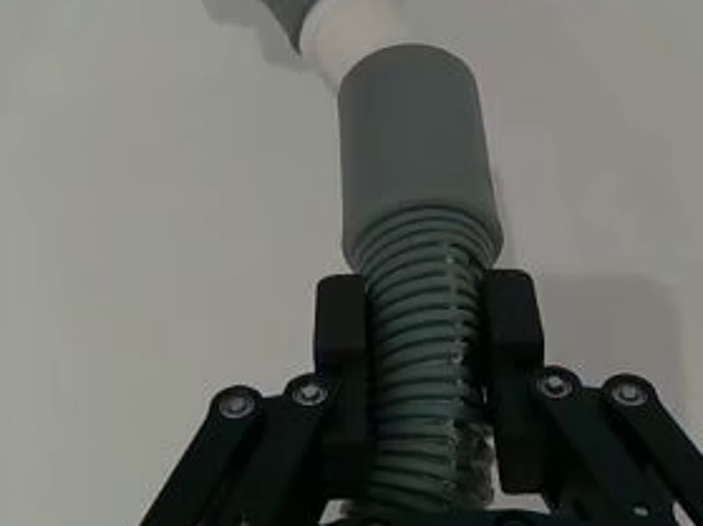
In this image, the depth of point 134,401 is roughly 317mm.
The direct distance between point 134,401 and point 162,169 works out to 92mm.
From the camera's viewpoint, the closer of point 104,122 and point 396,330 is point 396,330.
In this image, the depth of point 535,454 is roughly 150mm.
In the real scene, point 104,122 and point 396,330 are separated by 246mm, point to point.
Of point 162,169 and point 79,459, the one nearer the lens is point 79,459.
